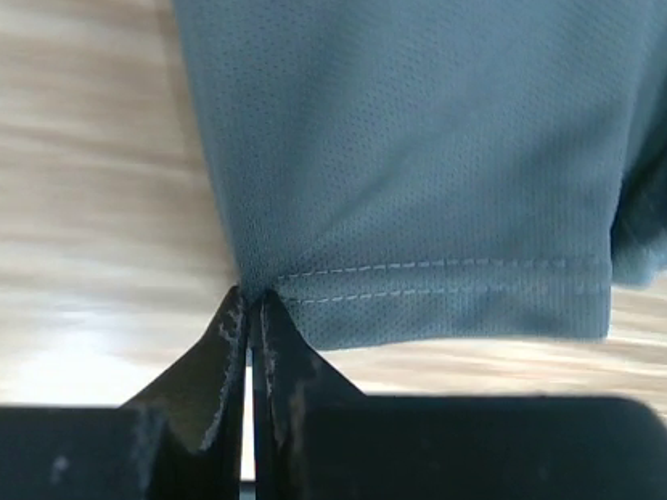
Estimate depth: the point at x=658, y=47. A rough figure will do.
14 centimeters.
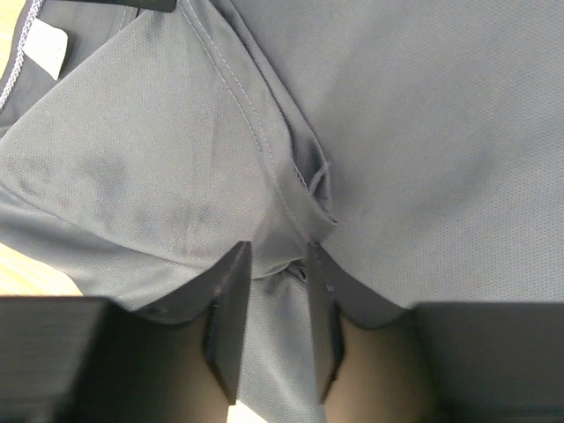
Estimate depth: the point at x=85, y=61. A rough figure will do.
19 centimeters.
